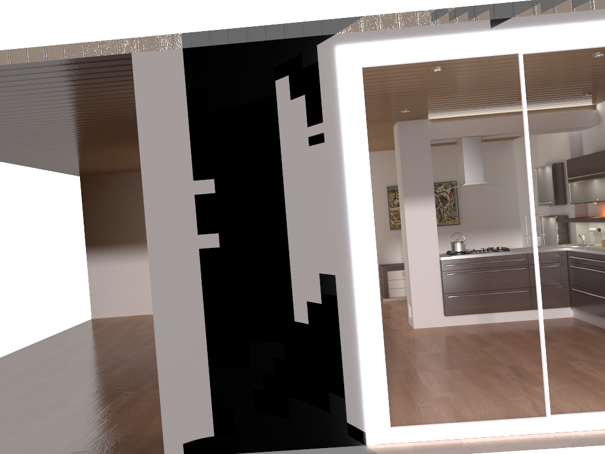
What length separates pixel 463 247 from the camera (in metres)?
6.87

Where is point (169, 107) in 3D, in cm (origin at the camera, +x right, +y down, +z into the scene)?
(-88, -79, 350)

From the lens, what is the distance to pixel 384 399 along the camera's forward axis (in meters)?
3.50

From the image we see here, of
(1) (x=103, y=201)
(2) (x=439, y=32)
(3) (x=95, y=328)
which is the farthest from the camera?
(1) (x=103, y=201)

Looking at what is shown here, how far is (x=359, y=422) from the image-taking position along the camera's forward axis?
348cm

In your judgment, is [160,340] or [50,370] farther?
[50,370]

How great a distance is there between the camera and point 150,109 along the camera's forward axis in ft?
11.5

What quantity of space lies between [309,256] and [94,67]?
2020mm

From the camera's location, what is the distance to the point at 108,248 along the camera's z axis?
32.8 ft

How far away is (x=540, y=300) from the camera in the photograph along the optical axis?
3.46 m

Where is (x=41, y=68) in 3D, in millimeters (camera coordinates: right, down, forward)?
(-1813, -1098, 3679)

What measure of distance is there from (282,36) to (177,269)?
66.4 inches

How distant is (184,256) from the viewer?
11.5 feet

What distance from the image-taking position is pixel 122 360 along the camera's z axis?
6.43 metres

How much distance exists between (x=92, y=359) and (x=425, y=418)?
4.46 metres

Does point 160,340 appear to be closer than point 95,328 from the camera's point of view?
Yes

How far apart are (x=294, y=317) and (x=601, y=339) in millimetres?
3920

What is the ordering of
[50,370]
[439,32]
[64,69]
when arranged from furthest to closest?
[50,370]
[64,69]
[439,32]

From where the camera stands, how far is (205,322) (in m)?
3.51

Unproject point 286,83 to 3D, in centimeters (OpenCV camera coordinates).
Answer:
(-10, -94, 347)

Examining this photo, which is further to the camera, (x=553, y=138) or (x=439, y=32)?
(x=553, y=138)

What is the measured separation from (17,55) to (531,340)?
5.53 metres

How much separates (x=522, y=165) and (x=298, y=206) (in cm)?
717
